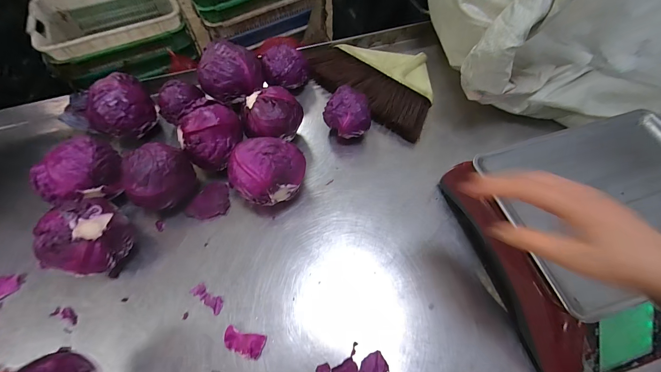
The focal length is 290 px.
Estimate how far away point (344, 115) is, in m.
0.53
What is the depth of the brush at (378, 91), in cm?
65.1
